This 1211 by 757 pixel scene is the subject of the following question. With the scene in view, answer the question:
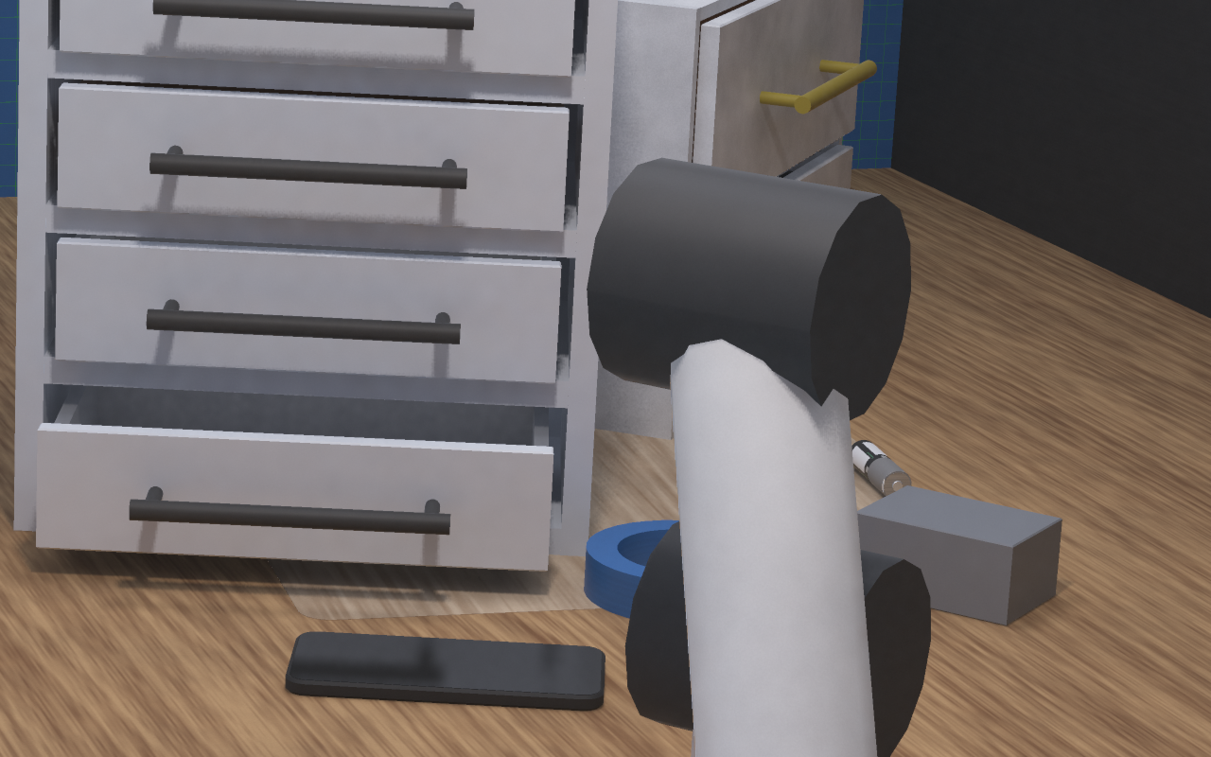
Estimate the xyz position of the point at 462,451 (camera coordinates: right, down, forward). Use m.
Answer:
(-0.075, 0.038, 1.898)

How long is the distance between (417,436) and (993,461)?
1.222 feet

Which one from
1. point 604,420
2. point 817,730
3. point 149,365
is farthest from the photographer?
point 604,420

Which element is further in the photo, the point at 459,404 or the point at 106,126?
the point at 459,404

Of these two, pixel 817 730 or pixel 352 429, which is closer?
pixel 817 730

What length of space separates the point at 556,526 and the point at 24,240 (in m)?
0.33

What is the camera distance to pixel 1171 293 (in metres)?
2.66

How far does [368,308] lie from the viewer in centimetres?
194.7

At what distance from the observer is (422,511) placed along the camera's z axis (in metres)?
1.91

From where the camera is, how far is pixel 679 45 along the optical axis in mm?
2169

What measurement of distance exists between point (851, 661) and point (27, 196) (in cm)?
72.7

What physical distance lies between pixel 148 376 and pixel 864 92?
3.912 ft

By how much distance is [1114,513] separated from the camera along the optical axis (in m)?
2.13

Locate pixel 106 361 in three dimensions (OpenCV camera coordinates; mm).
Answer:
(-269, -9, 1953)

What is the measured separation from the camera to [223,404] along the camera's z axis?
81.94 inches

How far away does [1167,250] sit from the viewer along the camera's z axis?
2661 mm

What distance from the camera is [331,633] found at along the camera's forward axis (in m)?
1.83
